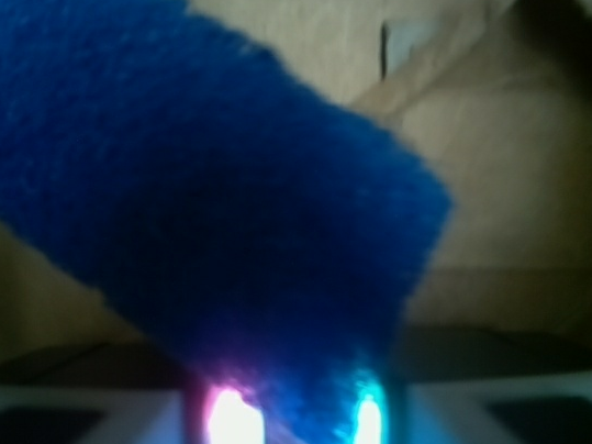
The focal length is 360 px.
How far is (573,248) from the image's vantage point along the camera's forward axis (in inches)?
2.57

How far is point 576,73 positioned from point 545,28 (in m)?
0.010

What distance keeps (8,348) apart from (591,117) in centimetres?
11.7

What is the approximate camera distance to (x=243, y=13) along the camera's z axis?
57 millimetres

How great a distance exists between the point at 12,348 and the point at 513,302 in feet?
0.308

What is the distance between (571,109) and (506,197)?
0.068 feet

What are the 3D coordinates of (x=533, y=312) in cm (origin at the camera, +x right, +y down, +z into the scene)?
(4.4, 1.7, 6.5)

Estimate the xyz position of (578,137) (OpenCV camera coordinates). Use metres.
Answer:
(0.051, -0.015, 0.064)

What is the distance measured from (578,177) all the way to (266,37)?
60 millimetres

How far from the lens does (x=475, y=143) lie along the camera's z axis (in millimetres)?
63

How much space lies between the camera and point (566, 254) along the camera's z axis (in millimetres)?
65

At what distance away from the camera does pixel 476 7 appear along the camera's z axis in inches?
2.37

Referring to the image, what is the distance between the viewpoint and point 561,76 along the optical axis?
0.209 ft

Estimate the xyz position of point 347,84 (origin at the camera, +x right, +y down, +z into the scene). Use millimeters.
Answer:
(8, -22, 60)

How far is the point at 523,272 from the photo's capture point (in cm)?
6.5

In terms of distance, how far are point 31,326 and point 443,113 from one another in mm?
84

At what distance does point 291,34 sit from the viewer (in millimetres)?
58

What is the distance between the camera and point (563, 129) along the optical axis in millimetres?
64
